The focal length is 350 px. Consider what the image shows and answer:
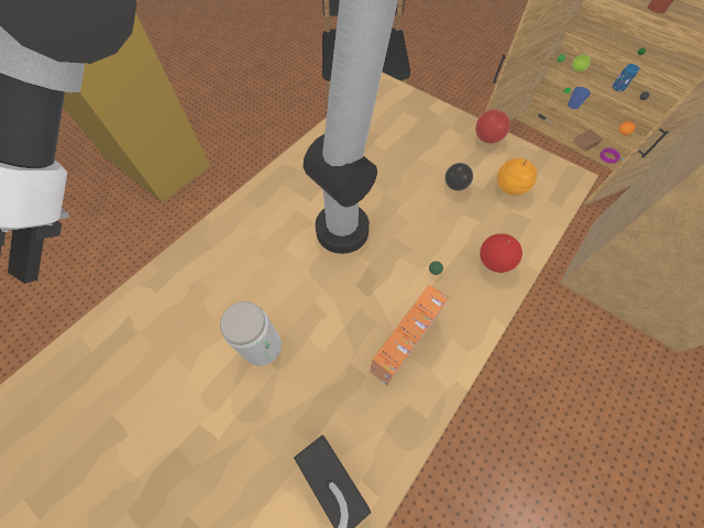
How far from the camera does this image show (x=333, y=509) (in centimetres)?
48.3

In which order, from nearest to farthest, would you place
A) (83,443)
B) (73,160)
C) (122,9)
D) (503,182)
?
(122,9) → (83,443) → (503,182) → (73,160)

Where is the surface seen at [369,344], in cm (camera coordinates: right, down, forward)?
(3.1, 14.8, 64.5)

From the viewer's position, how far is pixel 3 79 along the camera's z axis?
0.246 metres

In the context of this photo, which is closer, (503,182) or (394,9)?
(394,9)

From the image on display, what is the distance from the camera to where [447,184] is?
0.799 metres

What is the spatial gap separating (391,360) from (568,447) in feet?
4.169

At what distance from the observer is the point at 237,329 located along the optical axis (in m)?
0.512

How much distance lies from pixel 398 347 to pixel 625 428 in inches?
56.06

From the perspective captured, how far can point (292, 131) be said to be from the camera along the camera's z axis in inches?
86.72

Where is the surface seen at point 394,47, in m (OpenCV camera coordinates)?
(0.221, -1.130, 1.845)

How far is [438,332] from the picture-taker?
0.656m

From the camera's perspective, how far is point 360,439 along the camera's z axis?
1.874 ft

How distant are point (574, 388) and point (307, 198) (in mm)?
1399

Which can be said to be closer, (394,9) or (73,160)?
(394,9)

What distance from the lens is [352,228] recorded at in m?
0.706

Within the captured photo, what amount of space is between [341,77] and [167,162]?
1682 millimetres
